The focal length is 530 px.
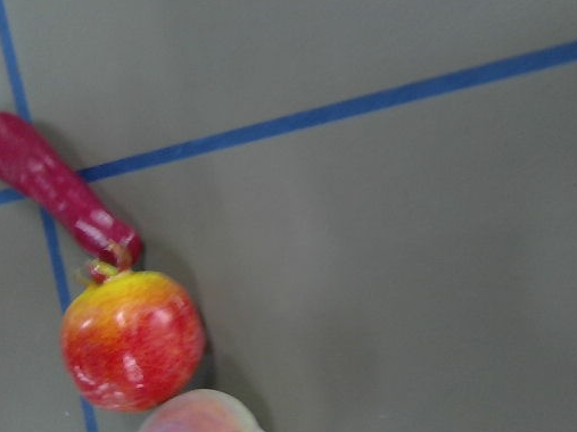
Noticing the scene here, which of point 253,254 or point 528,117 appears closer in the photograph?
point 528,117

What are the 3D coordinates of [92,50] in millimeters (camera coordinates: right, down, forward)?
(-125, -106, 335)

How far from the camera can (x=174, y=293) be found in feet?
1.00

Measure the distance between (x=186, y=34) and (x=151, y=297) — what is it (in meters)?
0.16

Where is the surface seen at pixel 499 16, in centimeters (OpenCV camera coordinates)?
(10.7, -10.2, 26.6)

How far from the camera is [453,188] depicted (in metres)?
0.28

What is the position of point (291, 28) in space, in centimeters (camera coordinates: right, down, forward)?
(0.2, -10.6, 29.6)

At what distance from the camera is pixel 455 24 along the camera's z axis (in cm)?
27.2

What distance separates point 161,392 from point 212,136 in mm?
149

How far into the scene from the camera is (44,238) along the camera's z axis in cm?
35.6

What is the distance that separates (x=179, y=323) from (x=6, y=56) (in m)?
0.22

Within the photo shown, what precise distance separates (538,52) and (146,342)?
25.2 cm

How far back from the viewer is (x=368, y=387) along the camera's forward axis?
300 mm

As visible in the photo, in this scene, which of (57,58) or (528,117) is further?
(57,58)

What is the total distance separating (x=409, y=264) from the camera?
0.29 m

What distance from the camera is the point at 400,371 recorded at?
294mm

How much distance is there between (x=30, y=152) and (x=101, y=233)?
6.8 centimetres

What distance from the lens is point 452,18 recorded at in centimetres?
27.2

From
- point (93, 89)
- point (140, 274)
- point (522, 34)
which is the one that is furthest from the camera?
point (93, 89)

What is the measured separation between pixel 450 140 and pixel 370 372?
0.14 m

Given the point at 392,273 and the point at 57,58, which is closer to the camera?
the point at 392,273

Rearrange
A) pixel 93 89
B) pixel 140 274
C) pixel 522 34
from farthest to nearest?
1. pixel 93 89
2. pixel 140 274
3. pixel 522 34

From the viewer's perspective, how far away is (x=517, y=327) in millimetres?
275
